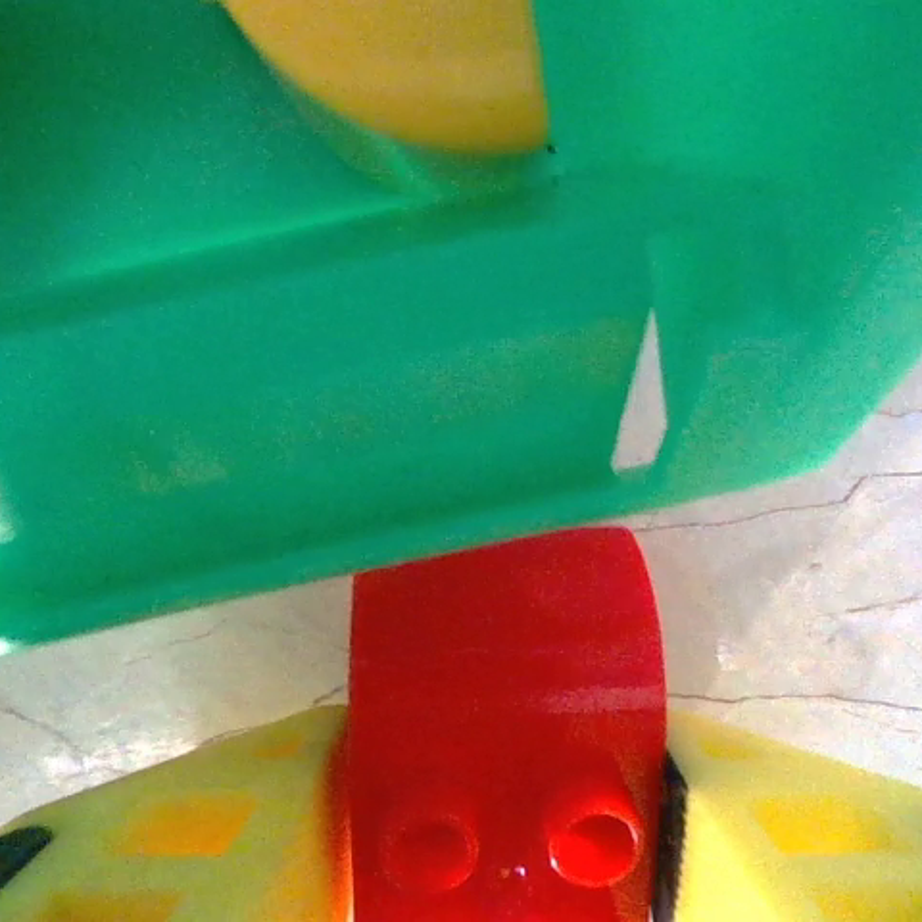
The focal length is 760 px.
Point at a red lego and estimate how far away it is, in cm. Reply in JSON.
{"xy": [508, 696], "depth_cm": 7.3}
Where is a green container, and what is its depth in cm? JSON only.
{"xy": [200, 363], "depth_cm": 4.1}
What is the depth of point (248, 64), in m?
0.07
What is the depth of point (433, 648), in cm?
7.4
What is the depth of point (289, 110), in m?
0.07
